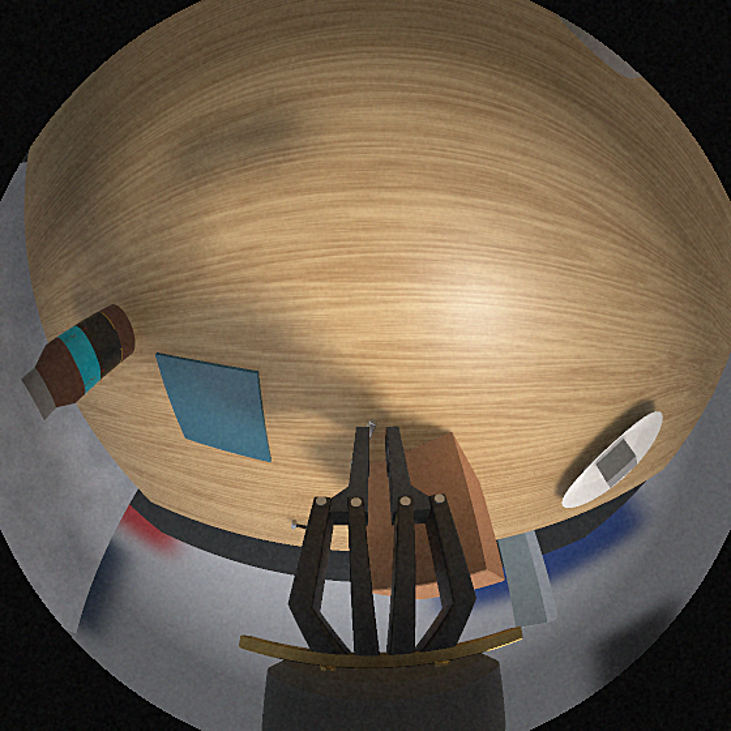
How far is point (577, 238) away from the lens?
87mm

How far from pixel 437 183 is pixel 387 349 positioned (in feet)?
0.279

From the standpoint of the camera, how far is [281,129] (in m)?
0.072

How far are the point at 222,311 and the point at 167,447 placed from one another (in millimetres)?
187

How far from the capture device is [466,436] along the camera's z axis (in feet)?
0.525

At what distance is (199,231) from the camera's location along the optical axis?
0.313ft

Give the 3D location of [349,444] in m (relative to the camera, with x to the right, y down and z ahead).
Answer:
(-0.011, 0.055, 0.166)

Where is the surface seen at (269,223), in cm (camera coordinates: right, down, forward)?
(-4.4, -6.5, 9.6)

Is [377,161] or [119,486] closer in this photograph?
[377,161]

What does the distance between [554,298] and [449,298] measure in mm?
64

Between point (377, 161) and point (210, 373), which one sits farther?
point (210, 373)

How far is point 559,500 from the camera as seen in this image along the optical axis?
23.3cm

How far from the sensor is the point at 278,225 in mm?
97

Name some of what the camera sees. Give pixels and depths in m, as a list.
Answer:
- block (618, 464): 0.159 m
- tile (217, 405): 0.151 m
- box (434, 477): 0.137 m
- plate (593, 475): 0.200 m
- bottle (98, 359): 0.094 m

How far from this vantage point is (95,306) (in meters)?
0.113

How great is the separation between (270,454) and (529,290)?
0.207 m

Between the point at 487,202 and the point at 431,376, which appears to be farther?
the point at 431,376

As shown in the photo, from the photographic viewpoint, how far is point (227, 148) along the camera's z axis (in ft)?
0.242
